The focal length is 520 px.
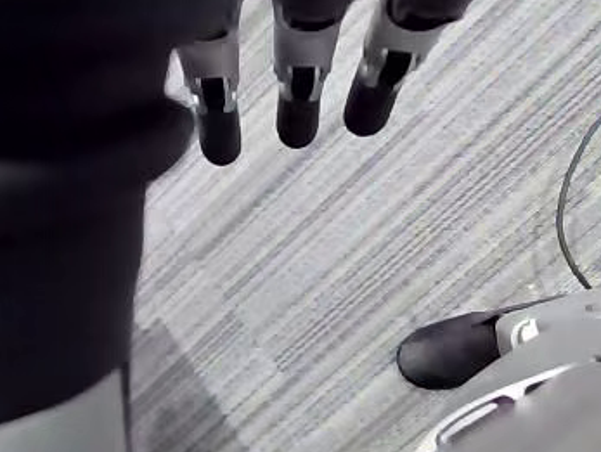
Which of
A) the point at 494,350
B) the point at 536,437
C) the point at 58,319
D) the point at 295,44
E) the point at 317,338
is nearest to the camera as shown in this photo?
the point at 58,319

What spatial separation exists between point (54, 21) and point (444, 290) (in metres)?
0.624

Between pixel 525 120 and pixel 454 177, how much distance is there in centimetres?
9.9

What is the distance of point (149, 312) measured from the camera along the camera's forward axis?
0.760m

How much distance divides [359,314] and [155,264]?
1.053 ft

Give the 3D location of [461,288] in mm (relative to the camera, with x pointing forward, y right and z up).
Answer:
(627, 181, -72)

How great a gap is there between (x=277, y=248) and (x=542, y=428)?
0.558m

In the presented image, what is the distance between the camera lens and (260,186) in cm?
74.8

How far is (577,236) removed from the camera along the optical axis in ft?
1.993

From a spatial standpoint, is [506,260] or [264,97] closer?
[506,260]

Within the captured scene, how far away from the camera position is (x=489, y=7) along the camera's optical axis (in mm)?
703

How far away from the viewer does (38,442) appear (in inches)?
2.40

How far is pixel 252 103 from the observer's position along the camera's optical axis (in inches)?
31.05

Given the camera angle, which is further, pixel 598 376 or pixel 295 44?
pixel 598 376

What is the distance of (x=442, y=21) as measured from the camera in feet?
0.359

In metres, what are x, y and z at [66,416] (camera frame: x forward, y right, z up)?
(0.062, -0.030, -0.024)

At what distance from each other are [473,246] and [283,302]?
0.786 feet

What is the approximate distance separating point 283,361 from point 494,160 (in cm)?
35.1

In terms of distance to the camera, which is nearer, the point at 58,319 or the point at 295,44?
the point at 58,319

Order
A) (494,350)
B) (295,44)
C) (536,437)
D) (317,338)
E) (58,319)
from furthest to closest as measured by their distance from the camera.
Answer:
(317,338) → (494,350) → (536,437) → (295,44) → (58,319)

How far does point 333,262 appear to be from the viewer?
0.683 metres

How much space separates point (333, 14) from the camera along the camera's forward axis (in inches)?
3.71

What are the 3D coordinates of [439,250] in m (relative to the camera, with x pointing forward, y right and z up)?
(0.646, 0.161, -0.029)
